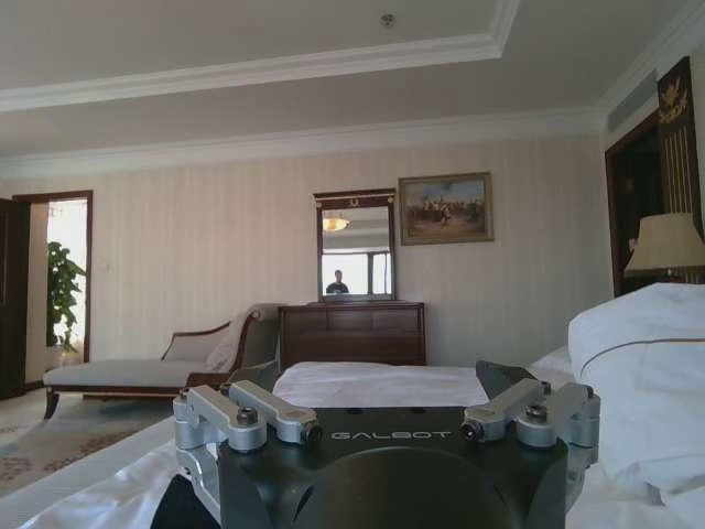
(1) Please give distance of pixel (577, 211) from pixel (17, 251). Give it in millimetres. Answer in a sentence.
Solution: The distance from pixel (577, 211) to pixel (17, 251) is 5341mm.
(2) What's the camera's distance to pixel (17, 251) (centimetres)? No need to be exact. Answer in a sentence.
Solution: Pixel (17, 251) lies at roughly 435cm from the camera.
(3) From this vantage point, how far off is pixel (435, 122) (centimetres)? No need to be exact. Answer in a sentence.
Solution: The camera is separated from pixel (435, 122) by 384cm.
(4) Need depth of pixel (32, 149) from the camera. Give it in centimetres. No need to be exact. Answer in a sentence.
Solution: The distance from the camera to pixel (32, 149) is 422cm.
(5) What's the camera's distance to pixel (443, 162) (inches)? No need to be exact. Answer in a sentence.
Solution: Pixel (443, 162) is at a depth of 151in.
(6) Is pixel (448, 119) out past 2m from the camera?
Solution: Yes.
